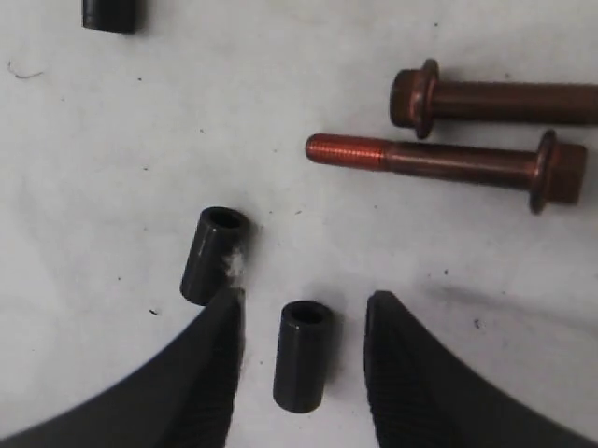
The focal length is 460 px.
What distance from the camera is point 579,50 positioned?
11.0 cm

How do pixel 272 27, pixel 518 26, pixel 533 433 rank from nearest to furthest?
1. pixel 533 433
2. pixel 518 26
3. pixel 272 27

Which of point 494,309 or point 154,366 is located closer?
point 154,366

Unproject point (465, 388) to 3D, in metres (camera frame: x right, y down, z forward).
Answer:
(0.025, 0.029, 0.072)

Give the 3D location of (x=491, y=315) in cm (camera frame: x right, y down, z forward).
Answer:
(5.3, 3.2, 13.1)

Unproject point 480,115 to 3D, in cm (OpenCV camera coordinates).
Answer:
(4.2, -2.2, 11.1)

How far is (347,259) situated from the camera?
0.497 ft

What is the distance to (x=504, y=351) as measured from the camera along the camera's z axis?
0.13 metres

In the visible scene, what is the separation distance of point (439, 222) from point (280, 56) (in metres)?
0.07

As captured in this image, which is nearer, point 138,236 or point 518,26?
point 518,26

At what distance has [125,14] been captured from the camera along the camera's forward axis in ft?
0.54

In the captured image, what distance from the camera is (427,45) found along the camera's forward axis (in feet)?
0.42

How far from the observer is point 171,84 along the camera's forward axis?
17.6 cm

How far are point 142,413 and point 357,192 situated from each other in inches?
3.82

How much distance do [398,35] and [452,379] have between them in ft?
0.31

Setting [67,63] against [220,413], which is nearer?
[220,413]

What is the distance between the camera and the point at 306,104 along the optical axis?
14.9cm

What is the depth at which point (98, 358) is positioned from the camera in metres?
0.23

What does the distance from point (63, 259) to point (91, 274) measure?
22 mm

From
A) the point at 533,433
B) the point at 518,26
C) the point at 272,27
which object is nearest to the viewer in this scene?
the point at 533,433

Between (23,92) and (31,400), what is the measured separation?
18.4 cm

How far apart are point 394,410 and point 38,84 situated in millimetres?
215

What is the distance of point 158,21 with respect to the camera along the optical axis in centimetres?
17.3
